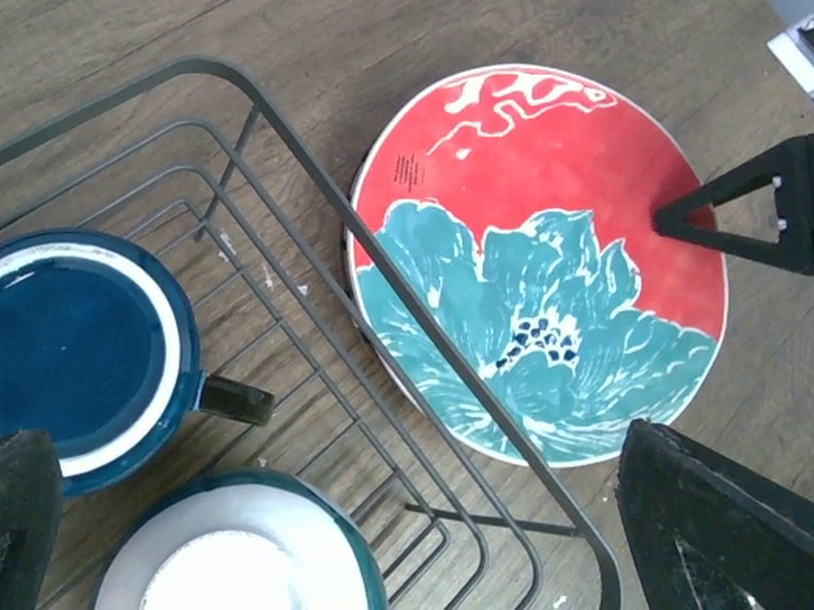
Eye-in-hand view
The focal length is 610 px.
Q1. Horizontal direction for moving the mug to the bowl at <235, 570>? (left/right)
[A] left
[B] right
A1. B

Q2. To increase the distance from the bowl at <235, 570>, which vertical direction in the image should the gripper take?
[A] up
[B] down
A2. A

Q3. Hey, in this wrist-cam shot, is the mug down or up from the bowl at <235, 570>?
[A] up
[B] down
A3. A

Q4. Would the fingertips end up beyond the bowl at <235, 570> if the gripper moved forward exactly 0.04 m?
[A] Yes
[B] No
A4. B

